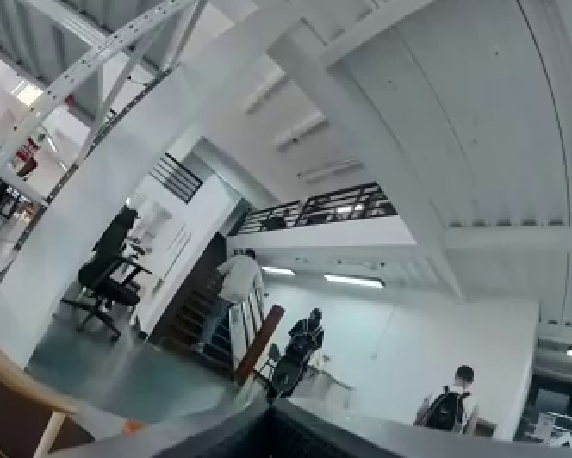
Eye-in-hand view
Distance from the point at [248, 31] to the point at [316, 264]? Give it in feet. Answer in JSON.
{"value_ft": 13.7}
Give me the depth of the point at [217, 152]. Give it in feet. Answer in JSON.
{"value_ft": 25.6}
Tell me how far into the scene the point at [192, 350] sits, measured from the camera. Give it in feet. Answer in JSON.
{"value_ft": 9.9}
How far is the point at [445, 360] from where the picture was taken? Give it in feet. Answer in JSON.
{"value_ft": 9.0}
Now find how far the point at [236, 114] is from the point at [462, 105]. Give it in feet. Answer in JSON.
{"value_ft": 23.1}
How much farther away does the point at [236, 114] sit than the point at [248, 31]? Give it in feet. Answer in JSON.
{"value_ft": 20.4}
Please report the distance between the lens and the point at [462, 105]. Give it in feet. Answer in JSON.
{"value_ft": 5.2}
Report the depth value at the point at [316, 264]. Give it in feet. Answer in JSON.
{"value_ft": 16.6}
